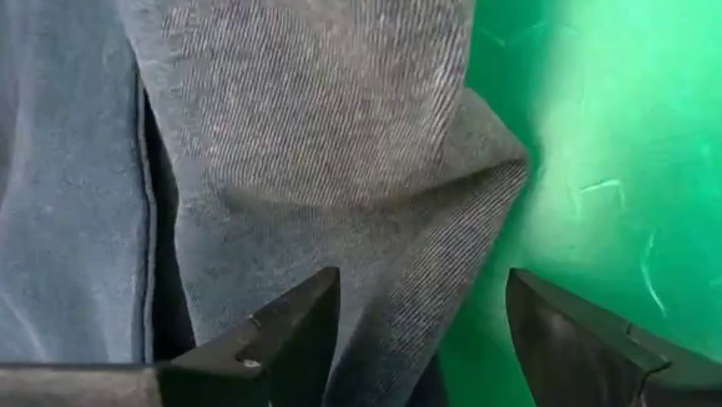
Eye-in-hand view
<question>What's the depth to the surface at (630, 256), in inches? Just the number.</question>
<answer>3.9</answer>
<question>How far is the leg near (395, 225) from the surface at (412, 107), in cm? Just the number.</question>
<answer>3.3</answer>
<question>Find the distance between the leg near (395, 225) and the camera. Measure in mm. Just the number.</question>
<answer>115</answer>
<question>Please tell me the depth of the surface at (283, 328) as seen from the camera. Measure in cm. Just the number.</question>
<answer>7.0</answer>
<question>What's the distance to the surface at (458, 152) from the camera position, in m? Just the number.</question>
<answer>0.103</answer>
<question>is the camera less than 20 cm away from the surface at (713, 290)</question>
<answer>yes</answer>
